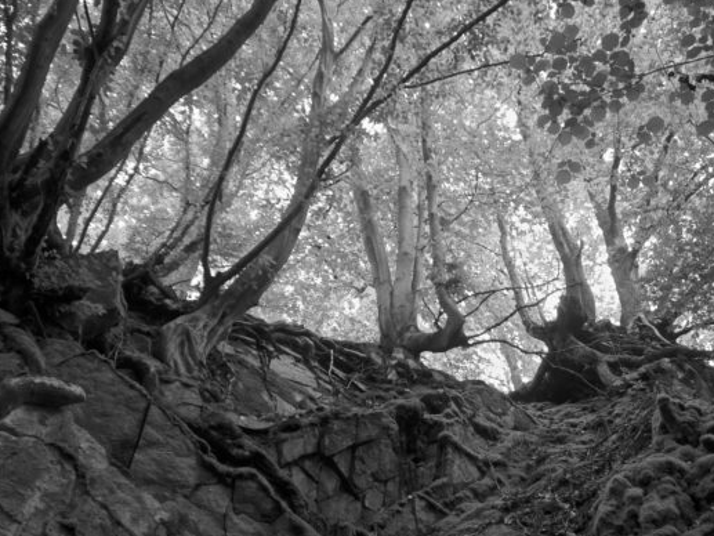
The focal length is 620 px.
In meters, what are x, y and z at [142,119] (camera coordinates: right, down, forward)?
(-2.50, -1.73, 7.63)

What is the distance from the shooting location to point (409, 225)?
48.1 feet

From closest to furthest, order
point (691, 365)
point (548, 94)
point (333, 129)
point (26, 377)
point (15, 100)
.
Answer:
1. point (26, 377)
2. point (548, 94)
3. point (15, 100)
4. point (333, 129)
5. point (691, 365)

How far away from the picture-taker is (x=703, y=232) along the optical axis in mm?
10632

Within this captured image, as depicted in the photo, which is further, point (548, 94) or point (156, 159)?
point (156, 159)

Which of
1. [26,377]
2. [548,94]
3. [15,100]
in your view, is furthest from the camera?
[15,100]

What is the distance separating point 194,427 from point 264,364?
3265 millimetres

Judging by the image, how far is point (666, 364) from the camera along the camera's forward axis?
10.9 metres

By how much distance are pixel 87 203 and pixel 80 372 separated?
35.6 ft

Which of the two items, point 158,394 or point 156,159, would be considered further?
point 156,159

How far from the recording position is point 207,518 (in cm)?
603

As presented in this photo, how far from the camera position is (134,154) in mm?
16219

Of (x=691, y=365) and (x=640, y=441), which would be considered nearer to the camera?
(x=640, y=441)

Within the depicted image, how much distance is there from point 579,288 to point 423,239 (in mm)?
4136

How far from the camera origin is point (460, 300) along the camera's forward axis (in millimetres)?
12770

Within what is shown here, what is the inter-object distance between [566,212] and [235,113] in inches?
477

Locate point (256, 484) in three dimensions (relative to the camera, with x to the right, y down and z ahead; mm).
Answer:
(-1078, 2325, 6677)

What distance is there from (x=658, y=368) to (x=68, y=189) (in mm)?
9631

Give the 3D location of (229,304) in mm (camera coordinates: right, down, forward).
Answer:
(-1941, 572, 9743)

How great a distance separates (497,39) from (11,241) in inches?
291

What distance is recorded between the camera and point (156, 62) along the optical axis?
1168cm

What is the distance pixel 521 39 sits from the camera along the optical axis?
1266cm

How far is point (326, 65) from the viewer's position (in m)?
12.3
